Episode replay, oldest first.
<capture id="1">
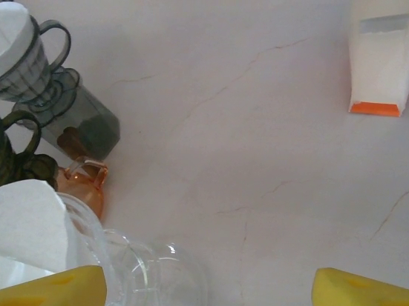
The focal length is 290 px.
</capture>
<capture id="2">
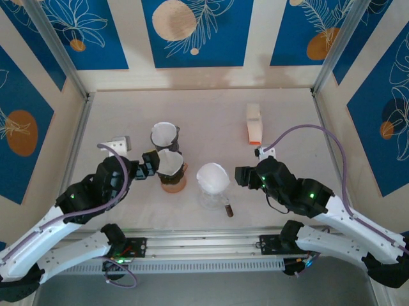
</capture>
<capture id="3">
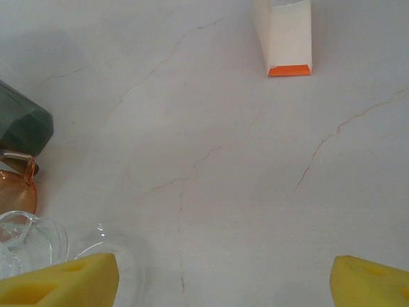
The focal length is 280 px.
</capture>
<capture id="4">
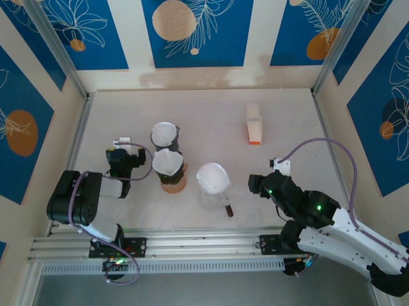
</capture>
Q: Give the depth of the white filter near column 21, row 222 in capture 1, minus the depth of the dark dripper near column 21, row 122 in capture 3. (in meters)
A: -0.177
